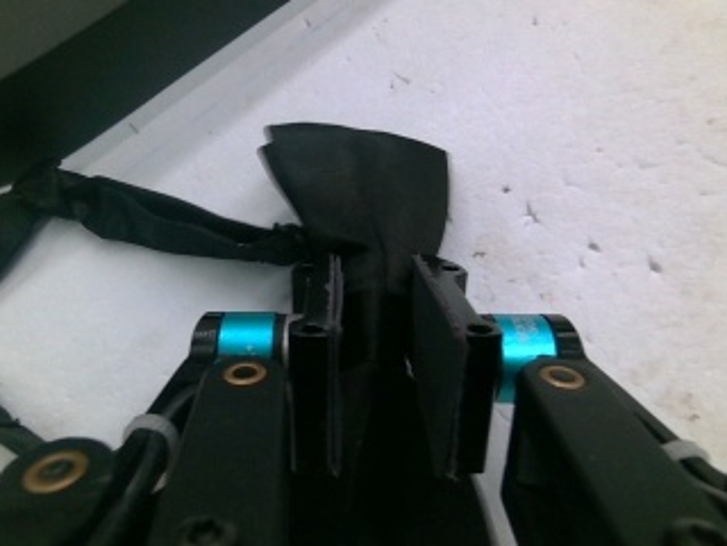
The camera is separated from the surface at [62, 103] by 5.0 in.
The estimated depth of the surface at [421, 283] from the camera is 3.6 in.
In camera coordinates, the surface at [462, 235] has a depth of 5.0 in.
